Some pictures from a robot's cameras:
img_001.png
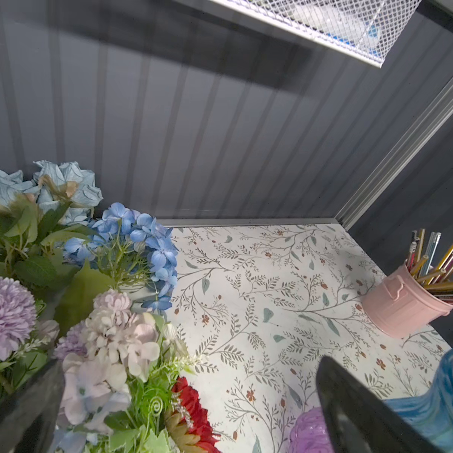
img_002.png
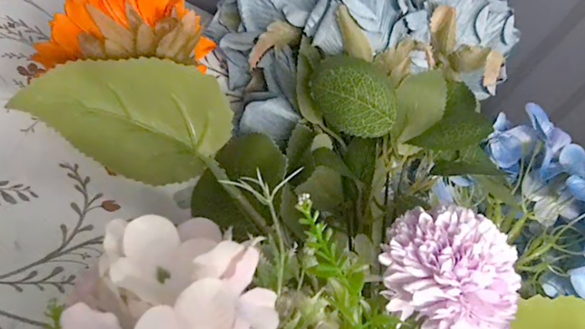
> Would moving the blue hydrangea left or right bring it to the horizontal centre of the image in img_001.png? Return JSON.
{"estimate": "right"}
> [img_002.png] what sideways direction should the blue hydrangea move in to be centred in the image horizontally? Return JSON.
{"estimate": "left"}
